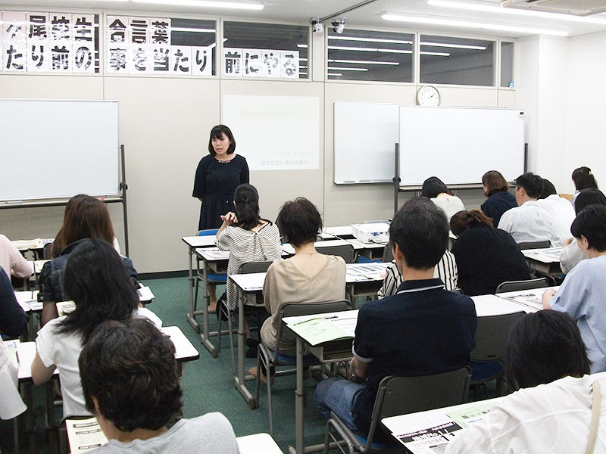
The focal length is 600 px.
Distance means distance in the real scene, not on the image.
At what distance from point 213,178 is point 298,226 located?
2.91 metres

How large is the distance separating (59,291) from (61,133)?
146 inches

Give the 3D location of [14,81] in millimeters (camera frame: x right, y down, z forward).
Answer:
(-2961, -1494, 6214)

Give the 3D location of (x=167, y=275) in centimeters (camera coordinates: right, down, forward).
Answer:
(-159, 57, 706)

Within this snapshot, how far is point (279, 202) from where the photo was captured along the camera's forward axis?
7.40 m

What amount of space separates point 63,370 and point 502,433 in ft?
5.00

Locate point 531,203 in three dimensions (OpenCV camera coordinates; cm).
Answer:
(196, -20, 515)

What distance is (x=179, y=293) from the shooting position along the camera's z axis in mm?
6277

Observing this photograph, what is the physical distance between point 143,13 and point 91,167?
1.76 meters

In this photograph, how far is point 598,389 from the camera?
1240 millimetres

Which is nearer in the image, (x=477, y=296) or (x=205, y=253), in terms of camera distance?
(x=477, y=296)

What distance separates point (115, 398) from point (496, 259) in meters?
2.82

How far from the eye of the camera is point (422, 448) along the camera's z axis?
5.43 ft

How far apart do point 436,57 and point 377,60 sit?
90 centimetres

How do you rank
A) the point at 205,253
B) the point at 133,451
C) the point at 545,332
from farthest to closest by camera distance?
the point at 205,253 → the point at 545,332 → the point at 133,451

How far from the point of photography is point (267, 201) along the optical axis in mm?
7345

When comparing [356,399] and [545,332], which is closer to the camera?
[545,332]

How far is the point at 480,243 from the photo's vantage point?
11.7 feet

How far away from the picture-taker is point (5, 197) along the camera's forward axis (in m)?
6.05

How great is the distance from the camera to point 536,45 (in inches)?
320

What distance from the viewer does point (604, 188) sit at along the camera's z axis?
813cm

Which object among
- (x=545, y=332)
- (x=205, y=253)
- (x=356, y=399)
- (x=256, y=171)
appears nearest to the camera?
(x=545, y=332)
